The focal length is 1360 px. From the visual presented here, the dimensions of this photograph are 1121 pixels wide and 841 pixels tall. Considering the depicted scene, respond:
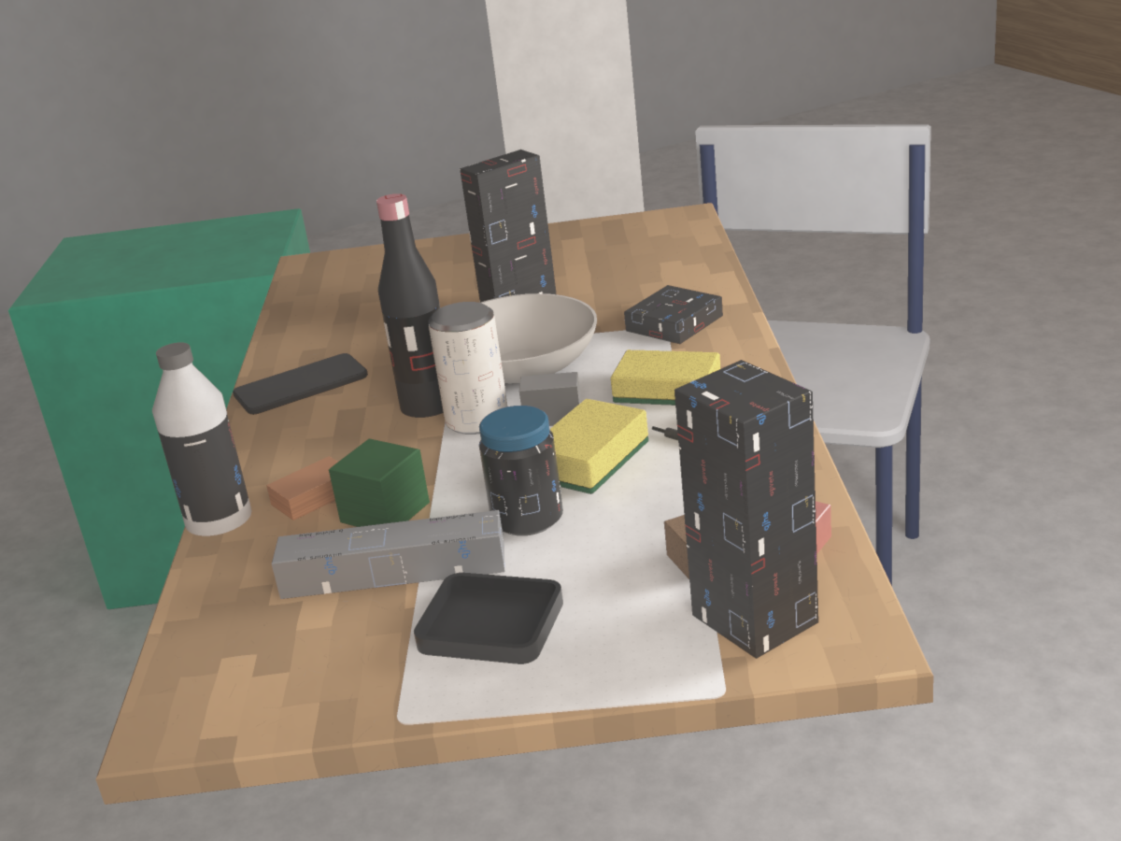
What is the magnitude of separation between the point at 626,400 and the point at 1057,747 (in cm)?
121.3

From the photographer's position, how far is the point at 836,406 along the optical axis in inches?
91.35

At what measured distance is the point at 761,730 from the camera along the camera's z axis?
90.79 inches

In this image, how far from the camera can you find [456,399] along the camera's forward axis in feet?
4.47

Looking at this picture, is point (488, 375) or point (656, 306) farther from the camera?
point (656, 306)

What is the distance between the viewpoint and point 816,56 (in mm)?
5362

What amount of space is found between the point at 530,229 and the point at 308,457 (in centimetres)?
39.2

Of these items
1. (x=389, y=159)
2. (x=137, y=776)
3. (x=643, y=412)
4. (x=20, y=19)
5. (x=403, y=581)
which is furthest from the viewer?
(x=389, y=159)

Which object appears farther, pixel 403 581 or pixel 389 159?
pixel 389 159

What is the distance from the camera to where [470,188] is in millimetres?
1534

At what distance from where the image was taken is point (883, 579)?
109.2 centimetres

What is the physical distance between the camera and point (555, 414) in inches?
54.03

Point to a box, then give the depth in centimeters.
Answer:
[749, 505], 95.6 centimeters

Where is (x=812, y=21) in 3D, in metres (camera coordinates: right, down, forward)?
(0.982, -1.554, 5.291)

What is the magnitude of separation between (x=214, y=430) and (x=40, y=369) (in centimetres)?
151.5

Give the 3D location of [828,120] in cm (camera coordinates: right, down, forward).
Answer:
(104.6, -117.4, 530.2)

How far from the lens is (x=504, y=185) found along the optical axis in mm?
1535

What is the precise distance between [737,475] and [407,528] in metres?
0.34
